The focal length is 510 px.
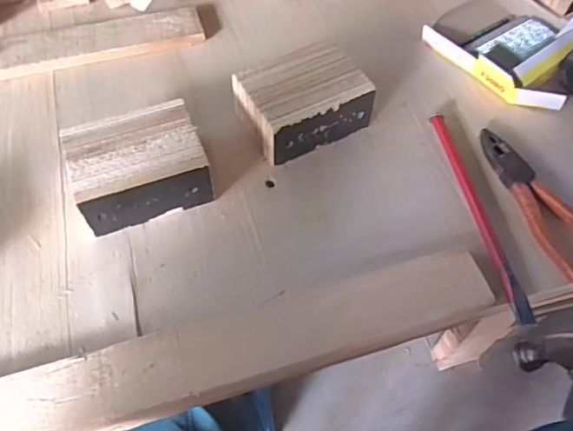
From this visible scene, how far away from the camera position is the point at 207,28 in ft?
2.13

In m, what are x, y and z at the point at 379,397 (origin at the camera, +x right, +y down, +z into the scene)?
(0.186, 0.363, 1.017)

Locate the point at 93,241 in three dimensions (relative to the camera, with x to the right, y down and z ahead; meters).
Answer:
(-0.182, 0.024, 0.481)

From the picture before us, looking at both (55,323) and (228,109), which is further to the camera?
(228,109)

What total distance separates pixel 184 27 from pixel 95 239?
30.5 centimetres

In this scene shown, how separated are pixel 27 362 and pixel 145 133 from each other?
0.727 feet

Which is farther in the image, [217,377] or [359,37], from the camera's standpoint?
[359,37]

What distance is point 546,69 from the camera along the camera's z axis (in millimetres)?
566

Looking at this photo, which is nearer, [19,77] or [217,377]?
[217,377]

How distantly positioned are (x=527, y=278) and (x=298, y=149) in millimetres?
250

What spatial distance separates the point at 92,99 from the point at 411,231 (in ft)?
1.27

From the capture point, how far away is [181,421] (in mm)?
477

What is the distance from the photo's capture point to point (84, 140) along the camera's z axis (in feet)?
1.54

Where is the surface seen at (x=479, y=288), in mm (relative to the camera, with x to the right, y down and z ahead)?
(169, 64, 445)

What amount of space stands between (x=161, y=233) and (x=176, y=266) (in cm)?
3.9

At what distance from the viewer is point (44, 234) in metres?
0.49

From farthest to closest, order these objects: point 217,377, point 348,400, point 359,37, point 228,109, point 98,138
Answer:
point 348,400 → point 359,37 → point 228,109 → point 98,138 → point 217,377

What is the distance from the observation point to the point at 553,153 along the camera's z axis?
54.9 centimetres

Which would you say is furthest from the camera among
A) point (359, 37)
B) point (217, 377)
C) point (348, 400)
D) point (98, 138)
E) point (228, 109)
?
point (348, 400)

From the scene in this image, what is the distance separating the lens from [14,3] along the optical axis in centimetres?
67.8

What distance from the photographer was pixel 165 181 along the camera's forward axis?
45.5cm

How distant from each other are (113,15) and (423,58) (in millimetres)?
406

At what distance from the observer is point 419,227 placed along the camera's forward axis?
488 millimetres
